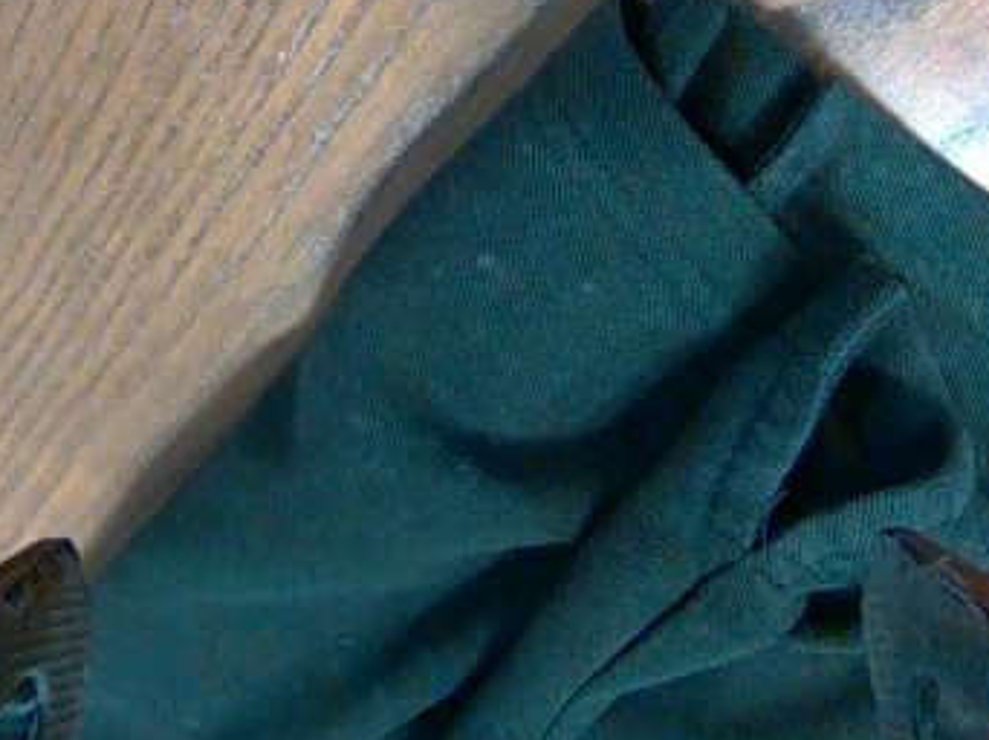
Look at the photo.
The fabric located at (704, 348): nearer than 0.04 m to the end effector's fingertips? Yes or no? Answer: No
